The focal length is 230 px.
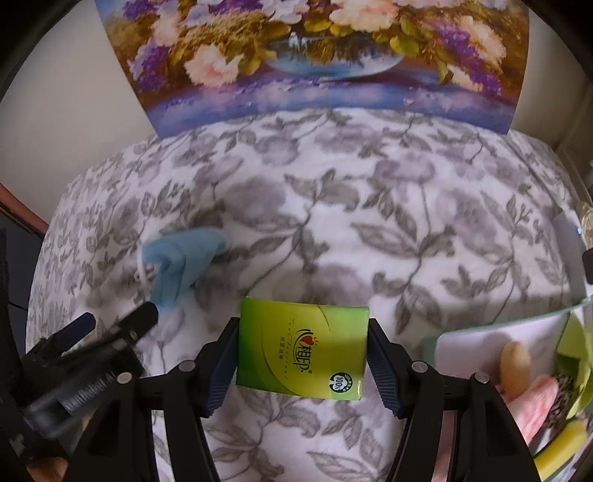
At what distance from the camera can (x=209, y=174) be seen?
9.53 inches

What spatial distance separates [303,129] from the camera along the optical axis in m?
0.244

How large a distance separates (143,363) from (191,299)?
3.68 inches

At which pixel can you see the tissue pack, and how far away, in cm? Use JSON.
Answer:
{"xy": [302, 350], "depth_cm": 9.6}

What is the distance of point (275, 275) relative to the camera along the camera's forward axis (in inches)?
7.30

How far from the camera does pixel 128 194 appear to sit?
27.0 centimetres

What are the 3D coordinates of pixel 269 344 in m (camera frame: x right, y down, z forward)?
(-0.014, 0.038, 0.098)

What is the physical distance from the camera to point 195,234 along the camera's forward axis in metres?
0.156

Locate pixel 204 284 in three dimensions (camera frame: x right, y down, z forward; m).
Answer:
(-0.087, 0.021, 0.193)

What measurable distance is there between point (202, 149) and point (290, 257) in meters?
0.212

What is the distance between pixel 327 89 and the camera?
23.2 cm

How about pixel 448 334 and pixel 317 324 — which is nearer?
pixel 317 324

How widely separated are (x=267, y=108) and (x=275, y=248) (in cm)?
21.6

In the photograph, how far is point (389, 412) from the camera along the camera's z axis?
13.4cm

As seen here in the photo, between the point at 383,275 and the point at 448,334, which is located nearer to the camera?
the point at 448,334

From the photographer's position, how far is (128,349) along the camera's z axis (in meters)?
0.087

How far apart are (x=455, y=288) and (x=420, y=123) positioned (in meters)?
0.215

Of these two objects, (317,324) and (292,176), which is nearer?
(317,324)

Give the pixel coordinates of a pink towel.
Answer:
(534,402)
